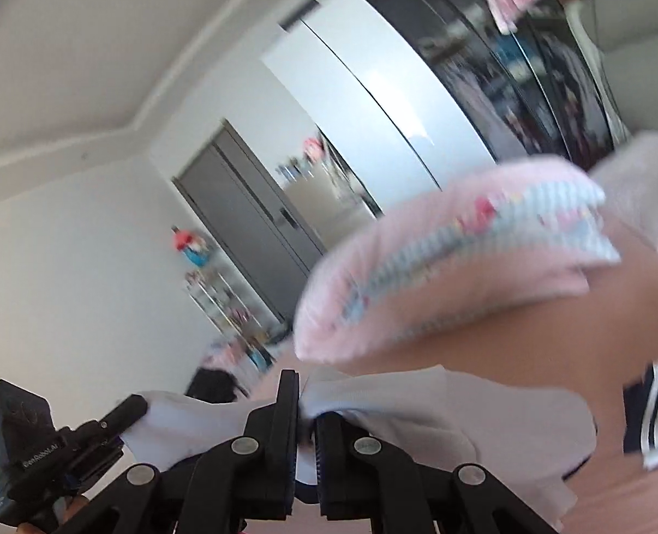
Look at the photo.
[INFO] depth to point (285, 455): 7.2 cm
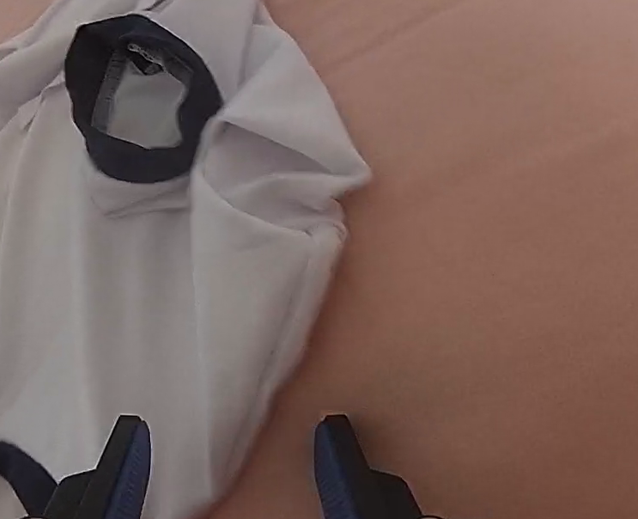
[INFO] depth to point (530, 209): 11.5 cm
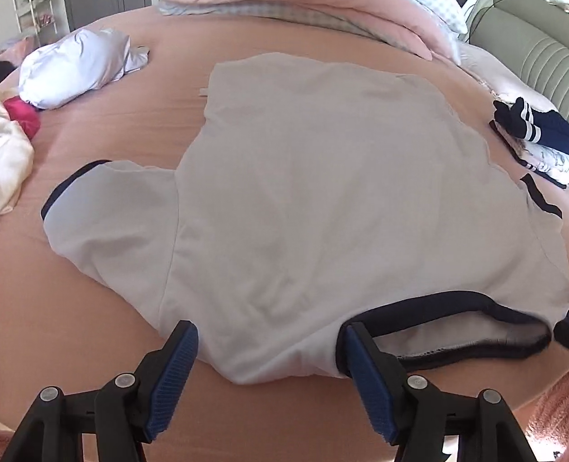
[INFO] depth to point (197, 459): 9.5 cm
